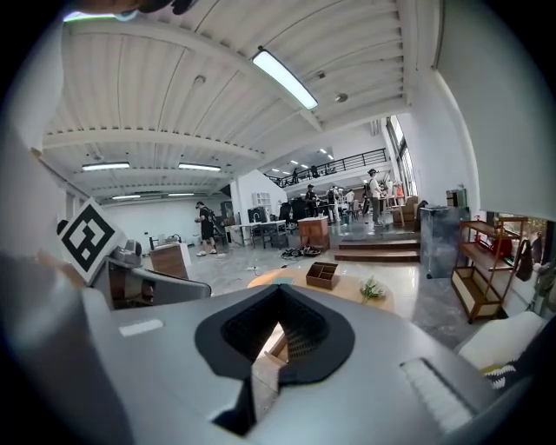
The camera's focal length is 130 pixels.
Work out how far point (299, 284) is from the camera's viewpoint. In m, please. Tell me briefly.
Depth: 0.86 m.
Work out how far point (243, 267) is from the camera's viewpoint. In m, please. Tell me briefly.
Depth: 2.52 m.
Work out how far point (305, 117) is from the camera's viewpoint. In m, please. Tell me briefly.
Depth: 2.00 m.
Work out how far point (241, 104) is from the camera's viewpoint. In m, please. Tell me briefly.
Depth: 1.69 m.
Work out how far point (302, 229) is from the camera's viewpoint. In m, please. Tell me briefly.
Depth: 2.92 m.
